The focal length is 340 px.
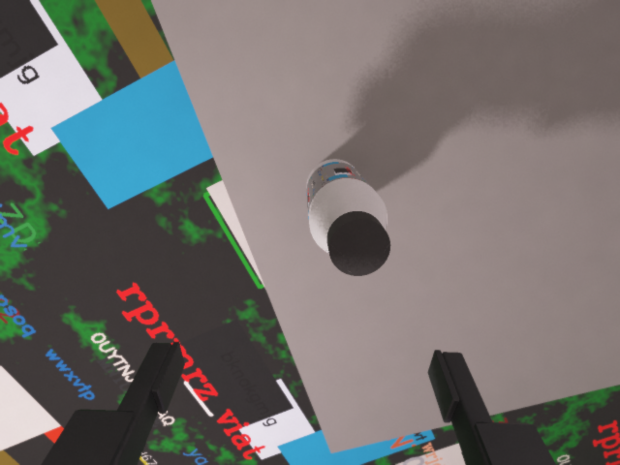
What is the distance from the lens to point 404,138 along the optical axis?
0.28 metres

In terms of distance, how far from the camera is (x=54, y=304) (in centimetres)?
32.1

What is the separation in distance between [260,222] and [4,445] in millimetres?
399

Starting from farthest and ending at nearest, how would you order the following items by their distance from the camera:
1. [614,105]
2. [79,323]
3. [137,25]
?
[79,323]
[614,105]
[137,25]

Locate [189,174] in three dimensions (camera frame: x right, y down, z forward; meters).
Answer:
(-0.100, -0.048, 0.282)

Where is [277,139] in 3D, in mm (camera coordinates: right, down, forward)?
(-26, -75, 273)

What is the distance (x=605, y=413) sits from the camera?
391 millimetres

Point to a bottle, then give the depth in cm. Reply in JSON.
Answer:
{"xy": [347, 218], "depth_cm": 16.4}

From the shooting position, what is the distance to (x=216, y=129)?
0.884 ft

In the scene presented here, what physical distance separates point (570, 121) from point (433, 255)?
0.499ft

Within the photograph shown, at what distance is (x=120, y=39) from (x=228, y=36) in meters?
0.08

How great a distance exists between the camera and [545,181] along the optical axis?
292mm

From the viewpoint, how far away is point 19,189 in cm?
28.2

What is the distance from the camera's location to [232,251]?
0.31m

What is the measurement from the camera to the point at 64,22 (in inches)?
9.52

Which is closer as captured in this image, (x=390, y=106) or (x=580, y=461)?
(x=390, y=106)

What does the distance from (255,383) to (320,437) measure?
0.11 metres

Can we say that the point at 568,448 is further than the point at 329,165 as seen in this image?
Yes
